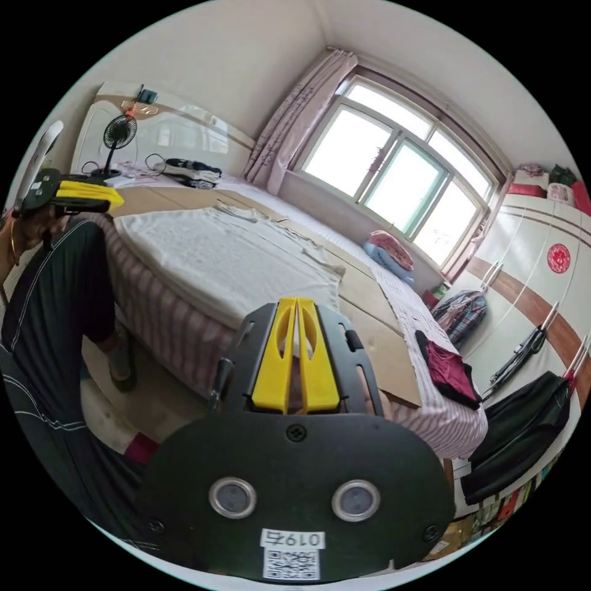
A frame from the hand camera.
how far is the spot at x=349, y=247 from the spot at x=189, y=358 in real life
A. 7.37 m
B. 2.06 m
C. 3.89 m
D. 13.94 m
B
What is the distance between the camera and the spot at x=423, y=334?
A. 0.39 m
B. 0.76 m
B
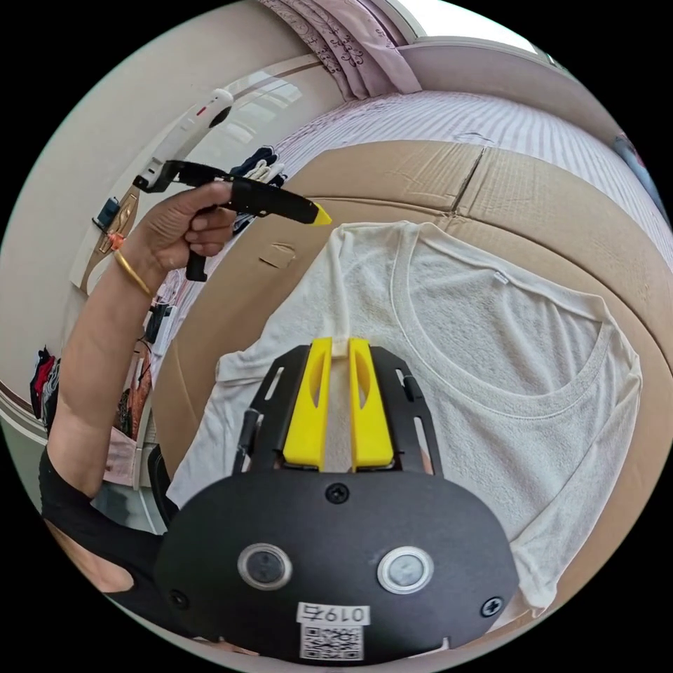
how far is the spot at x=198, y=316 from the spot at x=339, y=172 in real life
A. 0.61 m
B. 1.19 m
A
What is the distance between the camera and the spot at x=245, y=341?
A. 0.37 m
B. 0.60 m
A
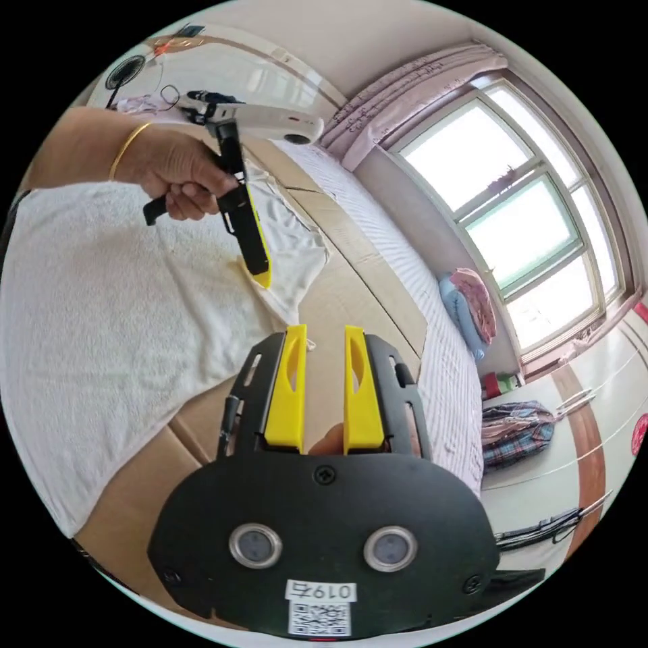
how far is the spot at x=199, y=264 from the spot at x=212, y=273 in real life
0.03 m.
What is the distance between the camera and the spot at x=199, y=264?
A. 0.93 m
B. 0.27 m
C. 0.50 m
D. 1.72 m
B
